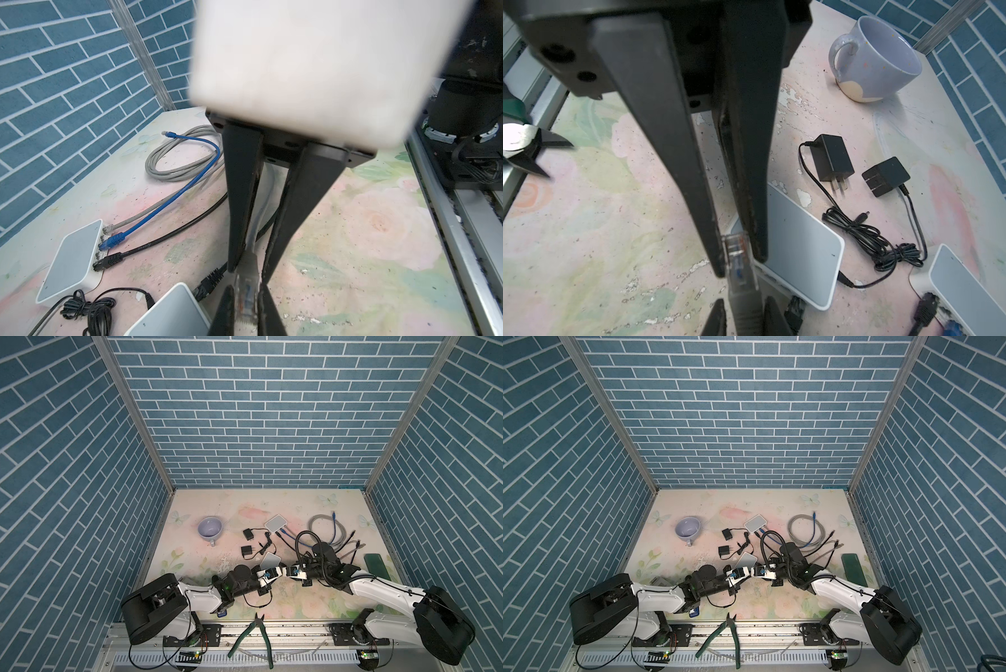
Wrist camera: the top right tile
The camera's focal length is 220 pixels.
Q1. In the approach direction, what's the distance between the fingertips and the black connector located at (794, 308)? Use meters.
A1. 0.056 meters

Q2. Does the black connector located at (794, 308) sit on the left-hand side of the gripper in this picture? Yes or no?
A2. No

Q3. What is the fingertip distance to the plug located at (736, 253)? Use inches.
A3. 1.0 inches

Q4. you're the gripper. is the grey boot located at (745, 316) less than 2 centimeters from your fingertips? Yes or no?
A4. Yes

